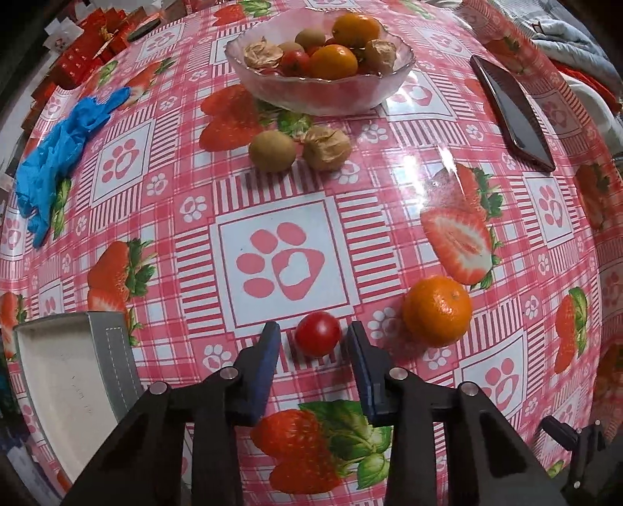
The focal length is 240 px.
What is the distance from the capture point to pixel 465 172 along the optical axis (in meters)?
0.147

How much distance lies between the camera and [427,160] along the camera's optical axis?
5.82 inches

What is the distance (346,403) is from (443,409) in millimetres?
78

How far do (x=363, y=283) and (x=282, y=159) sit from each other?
0.087 metres

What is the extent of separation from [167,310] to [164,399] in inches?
3.44

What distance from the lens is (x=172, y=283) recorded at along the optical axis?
0.444 ft

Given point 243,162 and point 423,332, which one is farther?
point 243,162

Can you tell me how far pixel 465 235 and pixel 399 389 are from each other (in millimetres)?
120

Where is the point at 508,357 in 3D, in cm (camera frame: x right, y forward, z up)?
(14.8, 12.8, -7.0)

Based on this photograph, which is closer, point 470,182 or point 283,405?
point 283,405

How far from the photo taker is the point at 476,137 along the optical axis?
15.3cm

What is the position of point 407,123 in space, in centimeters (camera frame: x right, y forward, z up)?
(7.2, 15.2, 11.0)

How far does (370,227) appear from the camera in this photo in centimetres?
14.1

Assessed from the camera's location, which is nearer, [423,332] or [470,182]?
[423,332]

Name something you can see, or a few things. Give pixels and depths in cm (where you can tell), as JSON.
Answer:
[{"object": "small red tomato", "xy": [317, 334], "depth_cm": 11.8}, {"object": "crumpled blue glove", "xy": [58, 155]}, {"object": "glass bowl", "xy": [323, 95]}, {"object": "mandarin", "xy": [437, 310], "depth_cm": 10.7}, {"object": "dark phone", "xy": [514, 113]}, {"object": "papery husked fruit", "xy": [326, 149], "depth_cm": 12.8}]

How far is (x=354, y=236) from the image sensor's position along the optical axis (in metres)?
0.140

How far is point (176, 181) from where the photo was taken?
14.5 cm

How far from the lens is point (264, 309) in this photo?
13.4 cm
